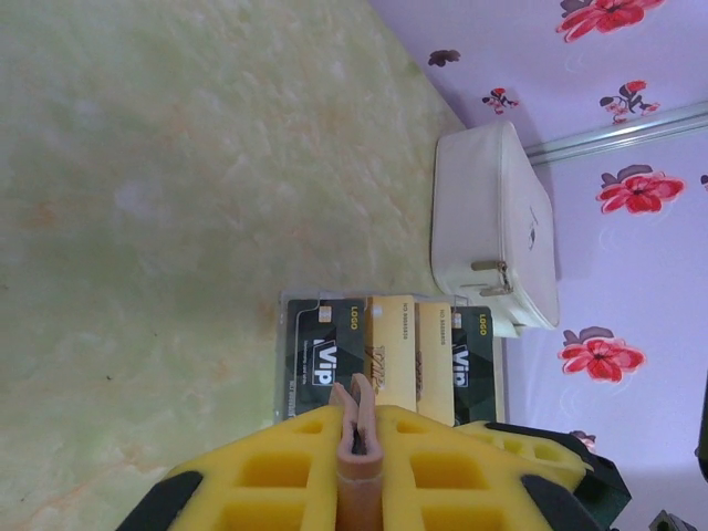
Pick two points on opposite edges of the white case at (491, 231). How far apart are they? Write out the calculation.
Physical size: about 27.3 cm
Opposite edges: (485, 126), (498, 335)
Size in pixels = sqrt((498 - 485)^2 + (335 - 126)^2) = 209 px
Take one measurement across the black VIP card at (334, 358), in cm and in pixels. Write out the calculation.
Physical size: about 5.4 cm
Opposite edges: (286, 357), (363, 359)
Size in pixels = sqrt((363 - 286)^2 + (359 - 357)^2) = 77 px
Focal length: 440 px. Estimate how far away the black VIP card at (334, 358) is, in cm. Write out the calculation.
Depth = focal length * physical size / size in pixels = 440 * 5.4 / 77 = 30.9 cm
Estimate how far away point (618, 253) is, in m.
0.702
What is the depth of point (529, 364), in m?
0.743
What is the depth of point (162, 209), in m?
0.237
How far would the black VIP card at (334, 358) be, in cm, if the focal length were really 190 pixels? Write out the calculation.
Depth = focal length * physical size / size in pixels = 190 * 5.4 / 77 = 13.3 cm
